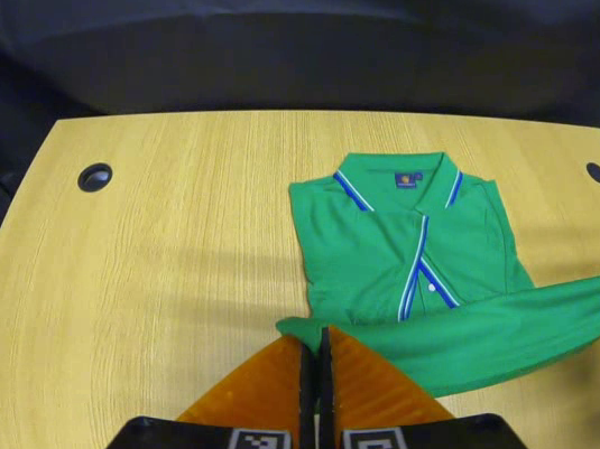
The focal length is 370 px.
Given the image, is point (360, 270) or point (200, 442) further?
point (360, 270)

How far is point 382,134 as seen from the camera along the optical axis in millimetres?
516

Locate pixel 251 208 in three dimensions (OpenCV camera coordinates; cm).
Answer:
(-6.0, -2.1, 44.0)

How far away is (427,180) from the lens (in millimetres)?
462

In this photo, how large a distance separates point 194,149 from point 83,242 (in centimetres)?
21.6

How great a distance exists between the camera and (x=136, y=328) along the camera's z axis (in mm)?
357

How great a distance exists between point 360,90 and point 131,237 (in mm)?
404

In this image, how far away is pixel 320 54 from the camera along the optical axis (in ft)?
1.453

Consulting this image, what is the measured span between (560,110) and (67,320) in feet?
2.876

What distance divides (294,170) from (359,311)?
0.226 meters

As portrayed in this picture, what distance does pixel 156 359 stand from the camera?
13.40 inches

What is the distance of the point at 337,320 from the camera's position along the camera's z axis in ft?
1.181

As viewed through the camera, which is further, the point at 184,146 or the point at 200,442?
the point at 184,146

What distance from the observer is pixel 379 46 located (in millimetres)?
431

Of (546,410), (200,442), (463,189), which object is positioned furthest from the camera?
(463,189)

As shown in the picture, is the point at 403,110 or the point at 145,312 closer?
the point at 145,312

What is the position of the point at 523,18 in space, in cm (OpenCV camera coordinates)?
(31.9, -32.7, 35.7)

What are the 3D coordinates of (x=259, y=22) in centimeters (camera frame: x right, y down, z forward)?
(-5.6, -29.1, 39.1)

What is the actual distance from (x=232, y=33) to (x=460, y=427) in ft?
1.615

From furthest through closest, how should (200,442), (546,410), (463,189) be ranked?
1. (463,189)
2. (546,410)
3. (200,442)

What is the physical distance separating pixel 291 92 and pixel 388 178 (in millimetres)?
210

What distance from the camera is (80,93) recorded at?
0.460 meters

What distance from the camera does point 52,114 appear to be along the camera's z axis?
0.486 meters
